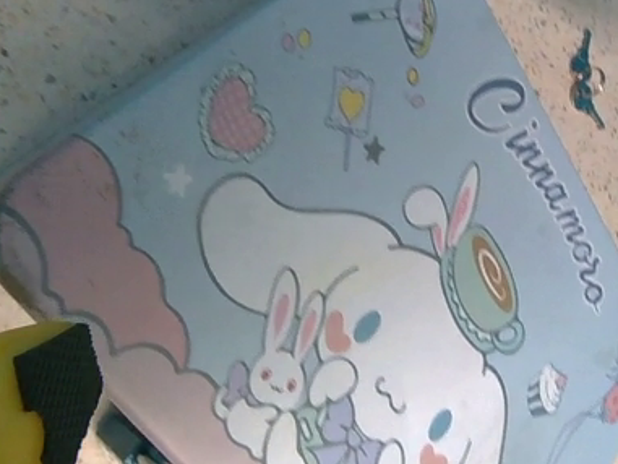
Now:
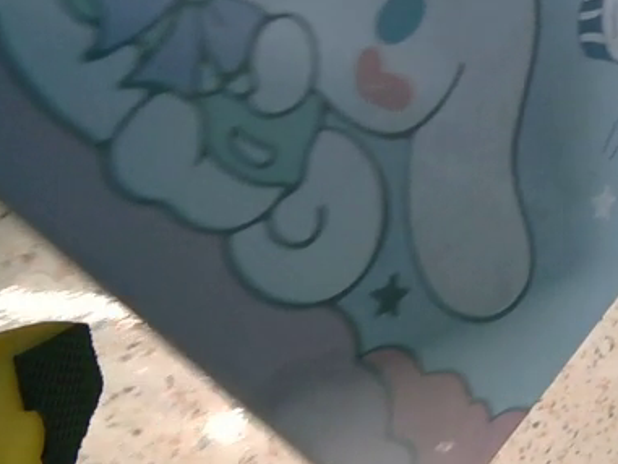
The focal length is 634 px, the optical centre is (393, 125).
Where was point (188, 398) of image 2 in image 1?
out of view
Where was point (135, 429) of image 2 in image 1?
out of view
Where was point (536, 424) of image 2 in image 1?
out of view
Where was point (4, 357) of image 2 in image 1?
on the gripper
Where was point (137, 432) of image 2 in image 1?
out of view
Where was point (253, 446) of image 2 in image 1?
out of view
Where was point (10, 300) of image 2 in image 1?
out of view
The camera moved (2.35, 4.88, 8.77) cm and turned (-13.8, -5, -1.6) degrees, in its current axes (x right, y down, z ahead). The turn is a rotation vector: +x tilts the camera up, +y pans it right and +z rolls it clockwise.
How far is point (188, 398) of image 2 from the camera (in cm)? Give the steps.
Match in image 1: out of view, so can't triangulate
Depth ≈ 15.2 cm
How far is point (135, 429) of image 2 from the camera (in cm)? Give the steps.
Match in image 1: out of view, so can't triangulate
Depth ≈ 14.6 cm
